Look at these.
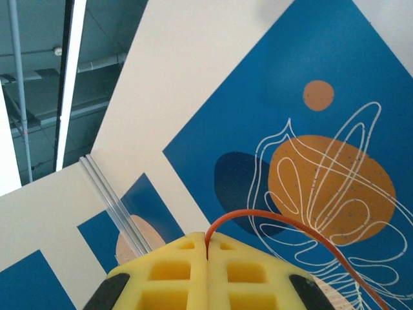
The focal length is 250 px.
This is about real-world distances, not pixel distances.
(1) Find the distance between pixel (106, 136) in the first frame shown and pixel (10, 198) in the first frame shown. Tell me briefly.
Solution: Close to 1.1 feet.
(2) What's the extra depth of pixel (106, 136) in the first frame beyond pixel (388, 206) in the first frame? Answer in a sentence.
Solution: Pixel (106, 136) in the first frame is farther by 1.4 feet.
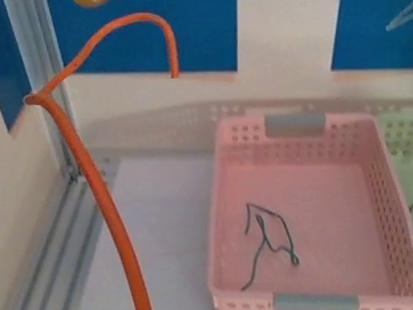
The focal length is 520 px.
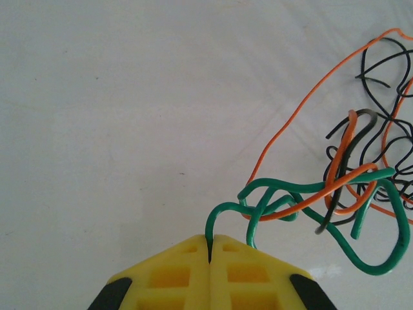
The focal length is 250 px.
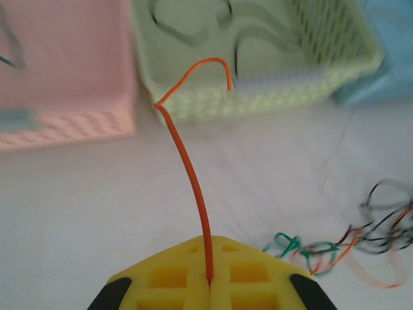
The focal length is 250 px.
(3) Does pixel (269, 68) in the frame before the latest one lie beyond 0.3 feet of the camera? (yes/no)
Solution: Yes.
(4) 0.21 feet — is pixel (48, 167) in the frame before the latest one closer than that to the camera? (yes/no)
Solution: No.
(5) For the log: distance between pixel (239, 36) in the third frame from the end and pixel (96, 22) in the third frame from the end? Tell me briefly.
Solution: Straight line: 0.6 feet.
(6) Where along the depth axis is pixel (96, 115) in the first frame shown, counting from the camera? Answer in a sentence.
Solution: The depth is 13.3 feet.
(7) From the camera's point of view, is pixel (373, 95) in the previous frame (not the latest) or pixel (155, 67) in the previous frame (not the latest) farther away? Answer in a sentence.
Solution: Pixel (373, 95) in the previous frame (not the latest) lies farther out.
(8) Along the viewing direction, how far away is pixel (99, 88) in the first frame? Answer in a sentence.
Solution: The depth is 11.0 feet.
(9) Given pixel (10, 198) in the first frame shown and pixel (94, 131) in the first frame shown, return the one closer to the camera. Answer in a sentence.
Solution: Pixel (10, 198) in the first frame shown is closest.
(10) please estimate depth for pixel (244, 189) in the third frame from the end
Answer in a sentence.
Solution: That's 2.4 feet.
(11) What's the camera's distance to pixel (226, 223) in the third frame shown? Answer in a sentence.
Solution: That's 0.5 feet.
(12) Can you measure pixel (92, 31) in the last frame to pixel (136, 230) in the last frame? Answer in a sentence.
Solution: The distance is about 0.7 feet.
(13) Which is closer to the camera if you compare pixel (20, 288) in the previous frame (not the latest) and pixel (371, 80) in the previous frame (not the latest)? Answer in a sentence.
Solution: Pixel (20, 288) in the previous frame (not the latest) is closer.
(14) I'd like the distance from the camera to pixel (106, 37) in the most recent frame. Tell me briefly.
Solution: 0.9 feet or so.
